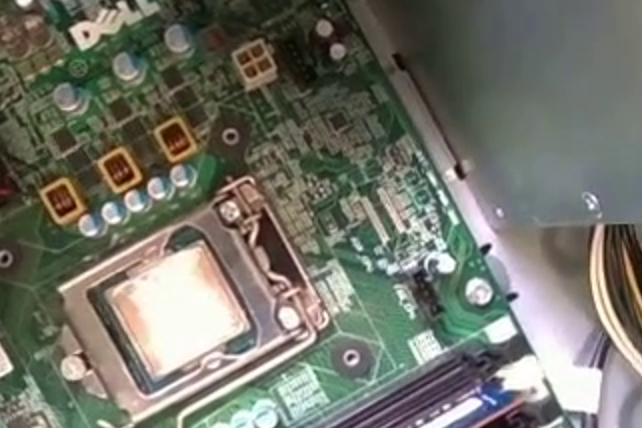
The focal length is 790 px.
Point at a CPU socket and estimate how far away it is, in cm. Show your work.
Position in the image: (207, 305)
Opposite edges: (76, 375), (294, 252)
Size in pixels = √((294 - 76)² + (375 - 252)²) = 250 px
Physical size ≈ 7.3 cm
Depth = focal length × physical size / size in pixels = 790 × 7.3 / 250 = 23.1 cm
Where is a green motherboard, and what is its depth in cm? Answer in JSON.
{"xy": [139, 235], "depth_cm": 23.1}
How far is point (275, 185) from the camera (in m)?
0.235
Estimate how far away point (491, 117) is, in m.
0.202
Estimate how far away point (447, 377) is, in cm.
23.5
